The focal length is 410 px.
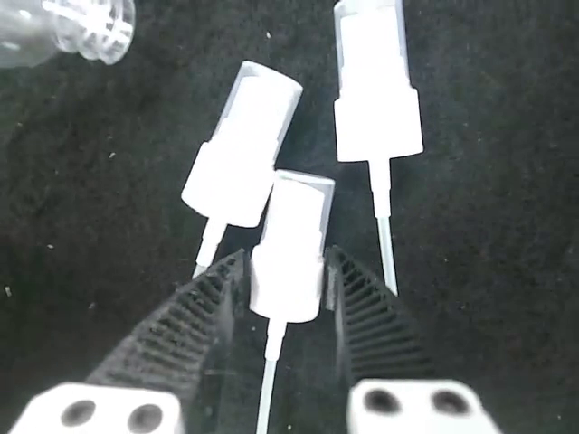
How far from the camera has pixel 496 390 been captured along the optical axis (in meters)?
0.13

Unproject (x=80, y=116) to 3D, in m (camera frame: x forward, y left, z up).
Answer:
(0.121, 0.060, 0.028)

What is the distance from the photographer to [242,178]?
106 mm

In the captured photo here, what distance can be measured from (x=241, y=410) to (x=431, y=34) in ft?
0.42

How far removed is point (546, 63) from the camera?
0.370 ft

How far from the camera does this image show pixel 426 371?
7.9 centimetres

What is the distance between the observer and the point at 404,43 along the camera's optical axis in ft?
0.37

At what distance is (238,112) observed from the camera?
106 millimetres

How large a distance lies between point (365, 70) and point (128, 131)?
0.228 ft

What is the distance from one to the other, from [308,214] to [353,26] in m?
0.05

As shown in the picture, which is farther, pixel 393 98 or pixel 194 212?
pixel 194 212

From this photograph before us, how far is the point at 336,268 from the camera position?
0.364ft

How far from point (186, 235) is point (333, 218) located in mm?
45

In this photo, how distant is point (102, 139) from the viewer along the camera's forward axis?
0.399 ft

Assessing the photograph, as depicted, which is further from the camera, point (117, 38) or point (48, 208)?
point (48, 208)

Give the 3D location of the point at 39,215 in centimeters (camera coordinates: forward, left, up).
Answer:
(12.7, 7.6, -0.1)

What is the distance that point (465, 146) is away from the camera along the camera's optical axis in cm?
11.8

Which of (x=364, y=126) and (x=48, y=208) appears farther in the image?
(x=48, y=208)

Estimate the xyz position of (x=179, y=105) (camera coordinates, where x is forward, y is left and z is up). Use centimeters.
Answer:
(11.9, 3.0, 3.1)

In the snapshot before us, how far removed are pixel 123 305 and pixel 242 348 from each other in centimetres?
4.1

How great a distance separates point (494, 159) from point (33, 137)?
13.5 centimetres
